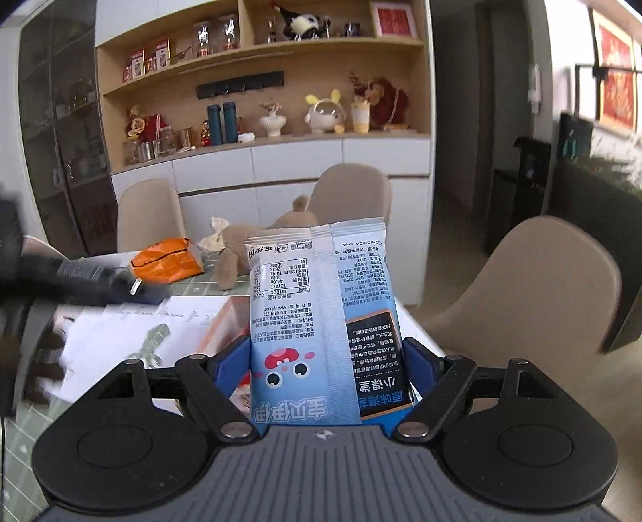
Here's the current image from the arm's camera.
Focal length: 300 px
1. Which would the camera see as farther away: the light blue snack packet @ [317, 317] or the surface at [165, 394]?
The light blue snack packet @ [317, 317].
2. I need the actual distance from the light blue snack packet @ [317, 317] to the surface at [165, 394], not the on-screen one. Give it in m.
0.06 m.
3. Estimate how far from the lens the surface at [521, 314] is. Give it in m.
0.57 m.
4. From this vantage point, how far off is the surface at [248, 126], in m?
1.42 m.
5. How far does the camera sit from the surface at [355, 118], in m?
1.26 m.
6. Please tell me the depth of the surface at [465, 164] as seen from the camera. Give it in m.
2.75 m.
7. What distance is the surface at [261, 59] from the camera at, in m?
1.26 m.
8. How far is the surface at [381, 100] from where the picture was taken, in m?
1.37 m.
